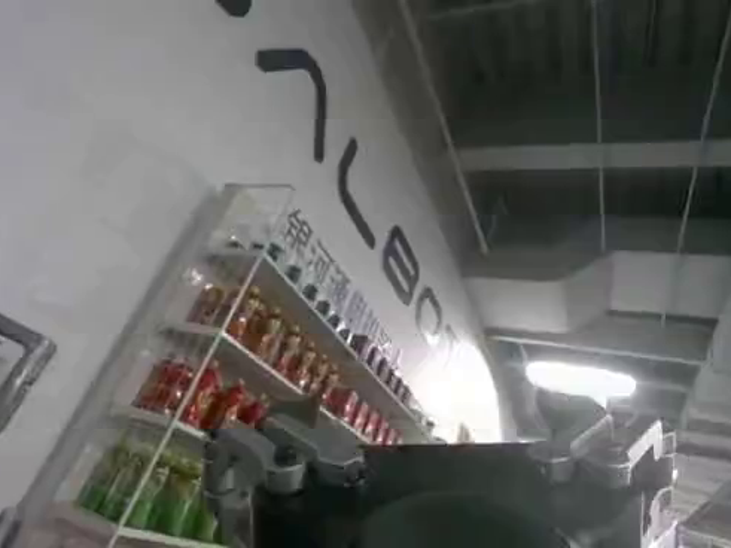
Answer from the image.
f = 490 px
[request] Quick one: point 696,81 or point 433,51, which is farther out from the camera?
[reply] point 433,51
[request] Point 308,113 nearer to the lens than point 709,249? Yes or no?
[reply] Yes
[request] Estimate depth: point 636,225. Use meters. Digits only.
[reply] 4.37
[request] Need depth of point 664,262 from the camera. Use meters. Digits only.
[reply] 4.20
[request] Tell me the distance between point 487,23 and point 636,225. Use meters. Digits only.
[reply] 2.26
